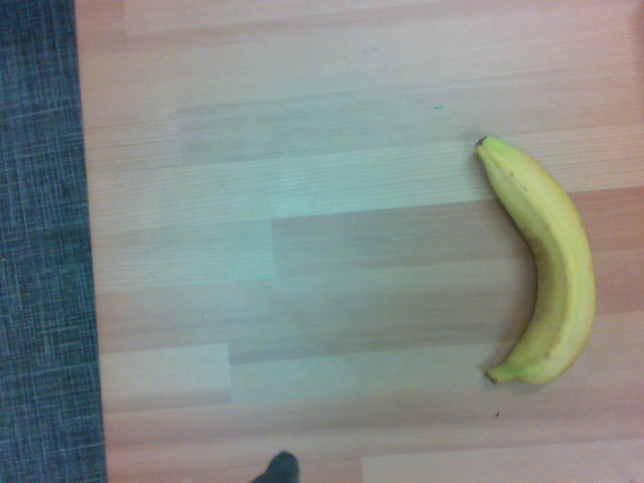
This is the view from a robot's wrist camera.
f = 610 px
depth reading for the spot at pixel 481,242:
17.2 inches
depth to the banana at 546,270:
16.2 inches
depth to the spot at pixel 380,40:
17.5 inches
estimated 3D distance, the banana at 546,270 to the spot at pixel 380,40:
7.9 inches
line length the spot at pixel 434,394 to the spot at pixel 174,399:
7.3 inches
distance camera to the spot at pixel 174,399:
17.3 inches
